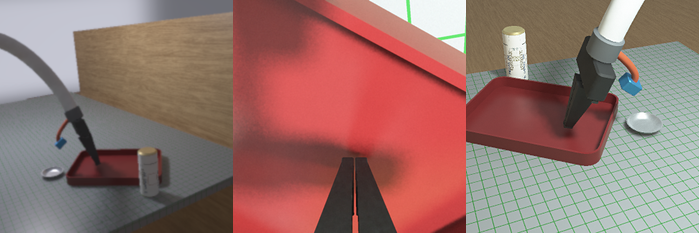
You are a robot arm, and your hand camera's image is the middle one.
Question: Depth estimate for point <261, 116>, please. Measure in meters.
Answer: It's 0.134 meters away.

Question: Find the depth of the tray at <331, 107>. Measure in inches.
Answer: That's 4.7 inches.

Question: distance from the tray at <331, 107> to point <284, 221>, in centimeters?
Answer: Around 15.8 centimeters.

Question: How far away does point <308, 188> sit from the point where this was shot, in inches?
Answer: Depth: 6.8 inches.

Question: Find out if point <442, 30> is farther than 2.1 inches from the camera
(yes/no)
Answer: yes

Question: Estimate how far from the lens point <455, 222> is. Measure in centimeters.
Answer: It's roughly 16.3 centimeters from the lens.

